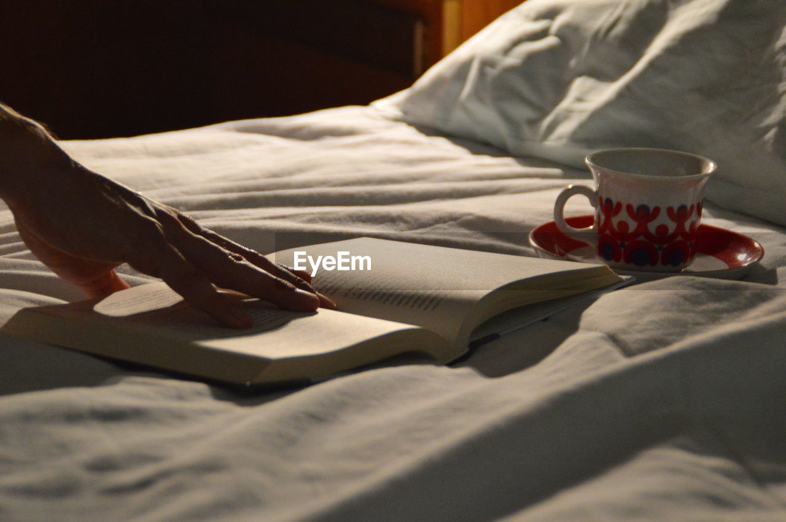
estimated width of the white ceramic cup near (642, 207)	7.7 centimetres
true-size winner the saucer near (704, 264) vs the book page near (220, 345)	the book page
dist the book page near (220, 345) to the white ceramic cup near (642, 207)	28.8 centimetres
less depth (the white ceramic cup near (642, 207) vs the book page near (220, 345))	the book page
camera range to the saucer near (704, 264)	70.0 centimetres
